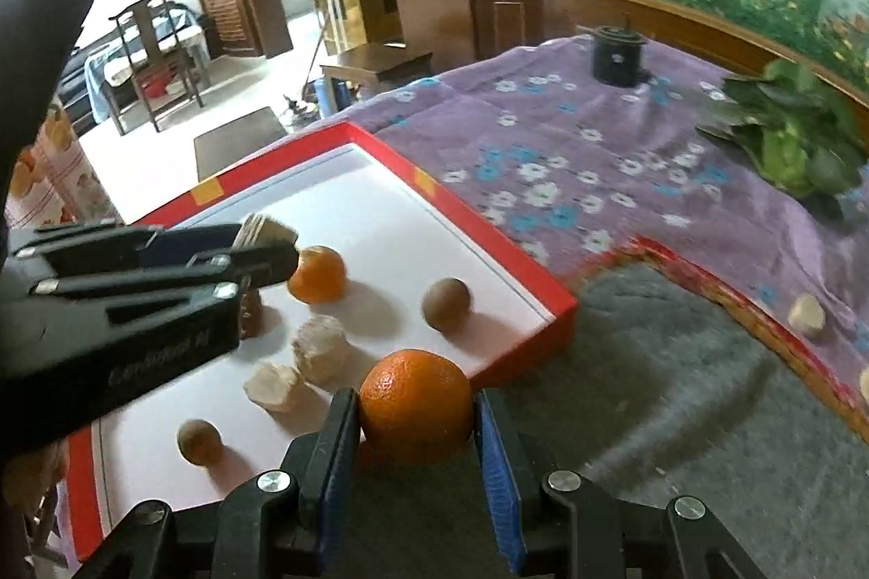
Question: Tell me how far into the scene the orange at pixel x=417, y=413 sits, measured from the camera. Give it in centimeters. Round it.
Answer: 11

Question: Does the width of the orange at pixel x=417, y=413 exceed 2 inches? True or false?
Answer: False.

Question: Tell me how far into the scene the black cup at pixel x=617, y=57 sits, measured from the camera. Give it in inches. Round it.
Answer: 15

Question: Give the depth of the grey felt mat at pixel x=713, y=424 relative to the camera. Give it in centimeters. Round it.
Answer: 16

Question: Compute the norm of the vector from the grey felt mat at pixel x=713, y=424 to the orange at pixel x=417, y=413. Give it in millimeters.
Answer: 154

